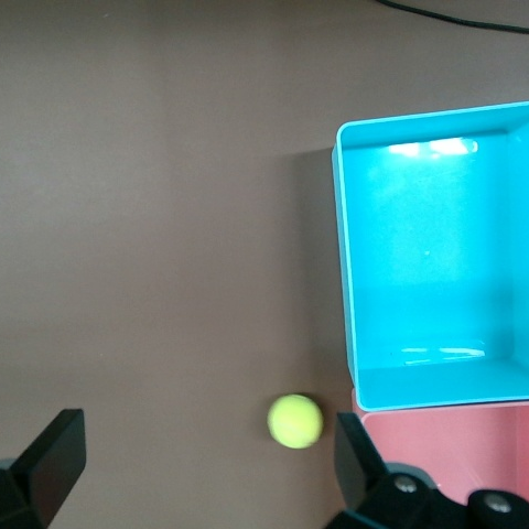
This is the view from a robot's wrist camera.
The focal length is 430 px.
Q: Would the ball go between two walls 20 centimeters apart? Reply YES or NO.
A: YES
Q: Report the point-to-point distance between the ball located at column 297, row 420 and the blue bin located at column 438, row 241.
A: 29.1 centimeters
